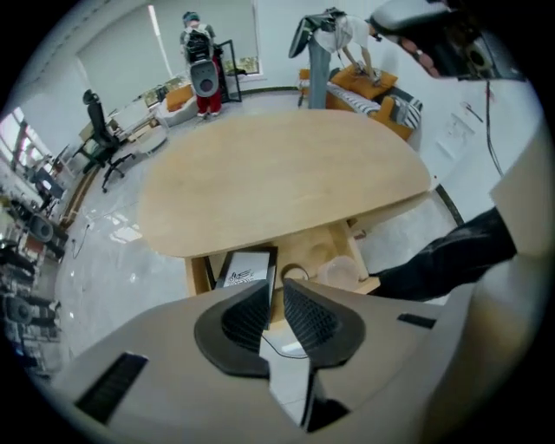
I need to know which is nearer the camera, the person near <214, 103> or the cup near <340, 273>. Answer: cup
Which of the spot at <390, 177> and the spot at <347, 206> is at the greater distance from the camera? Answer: spot at <390, 177>
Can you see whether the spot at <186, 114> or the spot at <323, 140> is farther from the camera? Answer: spot at <186, 114>
